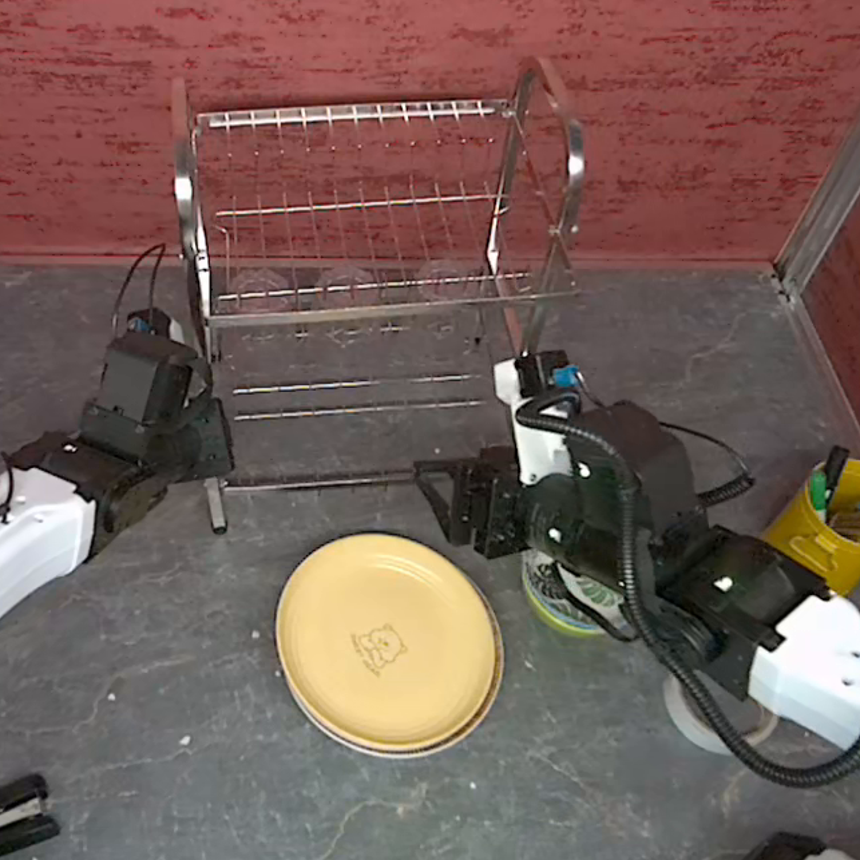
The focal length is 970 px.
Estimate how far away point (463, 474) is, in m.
0.689
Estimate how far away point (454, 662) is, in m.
0.870
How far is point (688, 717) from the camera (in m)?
0.853
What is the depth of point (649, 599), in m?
0.577
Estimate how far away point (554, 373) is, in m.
0.681
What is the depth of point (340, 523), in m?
1.007
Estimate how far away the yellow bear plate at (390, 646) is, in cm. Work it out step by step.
Opposite edges: (273, 646), (506, 646)
Actual size ~ 21.2 cm
Apparent size = 506 - 273 = 233 px
Depth = focal length * actual size / apparent size = 970 * 21.2 / 233 = 88.3 cm
